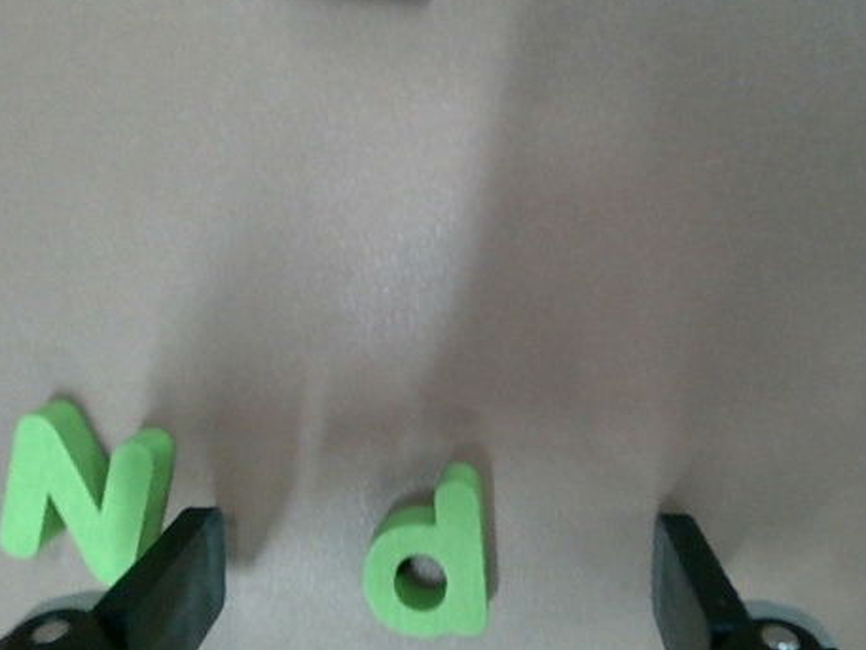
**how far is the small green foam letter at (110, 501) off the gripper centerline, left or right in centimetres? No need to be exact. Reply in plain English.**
To line the gripper up with the small green foam letter at (110, 501), it needs to move 6 cm left.

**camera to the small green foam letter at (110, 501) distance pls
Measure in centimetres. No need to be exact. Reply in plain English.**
The depth of the small green foam letter at (110, 501) is 14 cm.

